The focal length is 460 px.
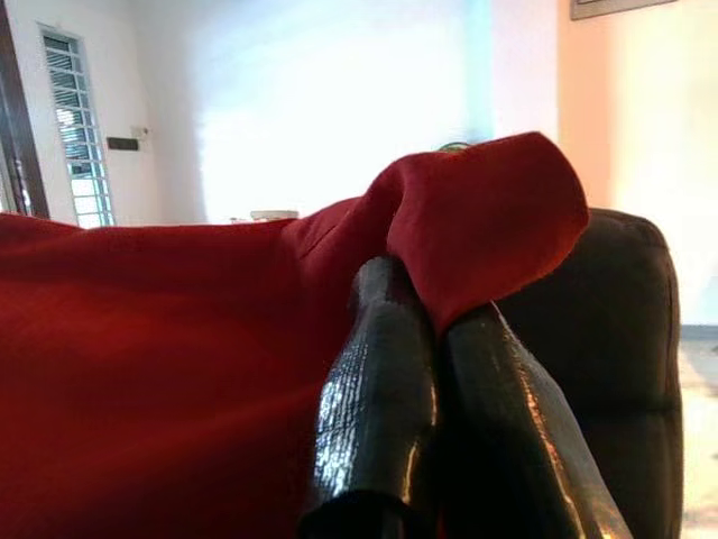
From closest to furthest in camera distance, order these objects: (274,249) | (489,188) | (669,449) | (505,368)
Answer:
(505,368) < (489,188) < (274,249) < (669,449)

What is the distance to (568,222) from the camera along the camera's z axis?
0.08 meters

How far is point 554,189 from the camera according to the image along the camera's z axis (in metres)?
0.08

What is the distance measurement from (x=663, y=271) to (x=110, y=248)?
51.2cm

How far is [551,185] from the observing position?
0.08 m

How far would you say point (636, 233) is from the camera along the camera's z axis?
0.48m

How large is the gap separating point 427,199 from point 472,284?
0.73 inches

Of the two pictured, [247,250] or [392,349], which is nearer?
[392,349]

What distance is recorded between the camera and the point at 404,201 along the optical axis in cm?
8.5

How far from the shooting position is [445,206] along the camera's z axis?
79 millimetres

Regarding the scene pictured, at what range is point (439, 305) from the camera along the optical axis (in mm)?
69

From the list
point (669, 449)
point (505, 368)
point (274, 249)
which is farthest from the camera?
point (669, 449)

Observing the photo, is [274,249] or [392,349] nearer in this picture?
[392,349]

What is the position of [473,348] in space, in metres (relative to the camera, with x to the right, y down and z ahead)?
(0.015, 0.012, 0.061)

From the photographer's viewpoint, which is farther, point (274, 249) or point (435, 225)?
point (274, 249)

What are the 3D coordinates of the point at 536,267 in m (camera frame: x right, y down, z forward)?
(0.029, 0.001, 0.076)

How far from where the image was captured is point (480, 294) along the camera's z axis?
0.231 feet

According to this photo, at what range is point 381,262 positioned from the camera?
77mm

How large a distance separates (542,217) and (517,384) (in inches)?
1.30

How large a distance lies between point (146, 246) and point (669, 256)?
0.52m

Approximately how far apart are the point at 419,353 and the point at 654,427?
50.7 centimetres

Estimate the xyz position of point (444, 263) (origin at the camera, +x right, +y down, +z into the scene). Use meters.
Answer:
(0.013, 0.000, 0.072)
